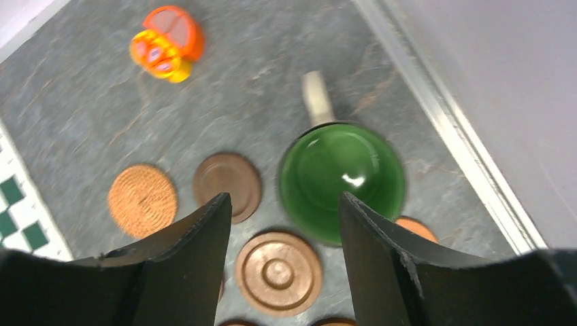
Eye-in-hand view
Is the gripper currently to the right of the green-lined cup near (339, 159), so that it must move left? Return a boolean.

false

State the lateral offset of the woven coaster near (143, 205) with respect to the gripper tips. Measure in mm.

189 mm to the left

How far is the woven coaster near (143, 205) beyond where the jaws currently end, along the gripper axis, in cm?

about 12.1 cm

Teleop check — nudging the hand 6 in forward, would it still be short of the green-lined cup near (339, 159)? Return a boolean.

false

